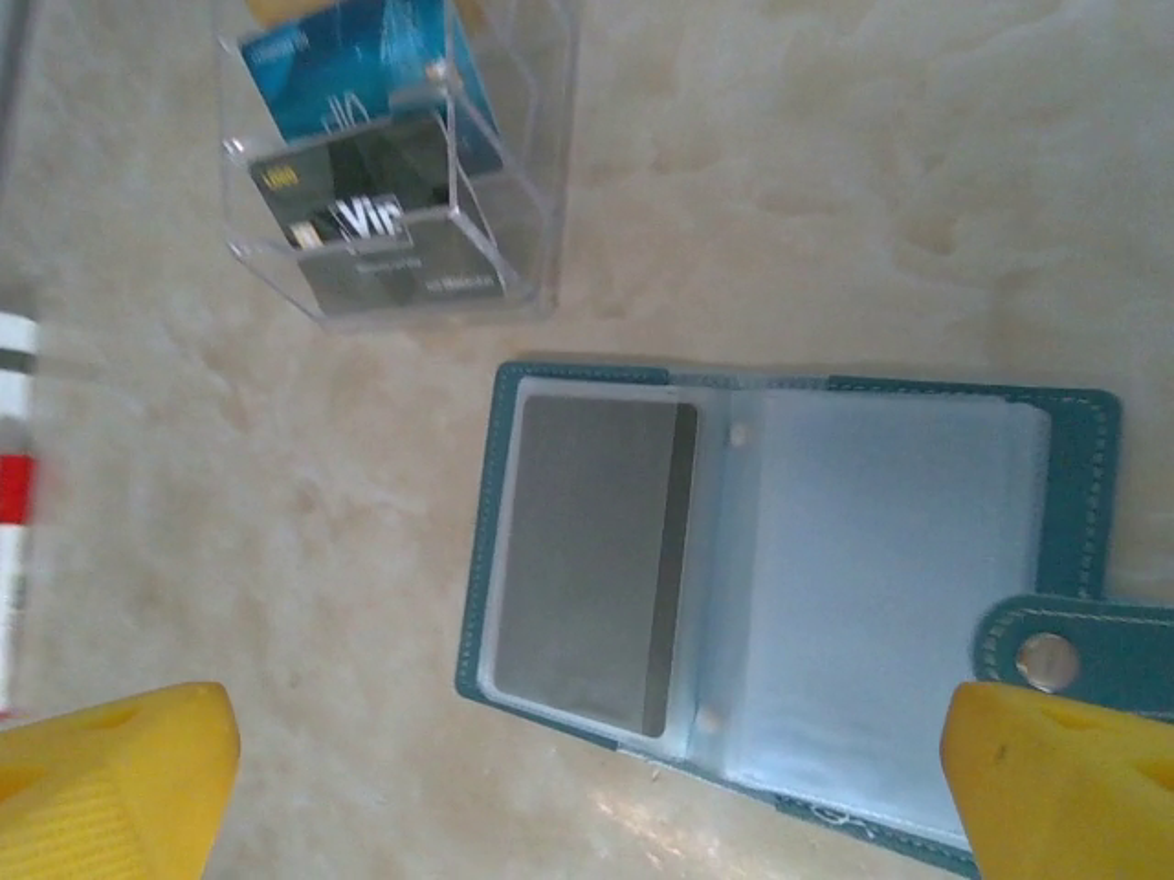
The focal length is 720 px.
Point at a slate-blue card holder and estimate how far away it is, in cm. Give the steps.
Pixel: (789, 587)
Endpoints: (807, 817), (833, 376)
Span in the image = √((833 − 807)² + (817 − 376)²) = 442 px
Physical span ≈ 10.4 cm
Depth = focal length × physical span ÷ span in the image = 720 × 10.4 ÷ 442 = 16.9 cm
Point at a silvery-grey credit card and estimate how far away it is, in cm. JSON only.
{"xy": [587, 550], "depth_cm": 19.7}
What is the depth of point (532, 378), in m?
0.214
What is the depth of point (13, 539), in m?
0.392
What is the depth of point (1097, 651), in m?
0.122
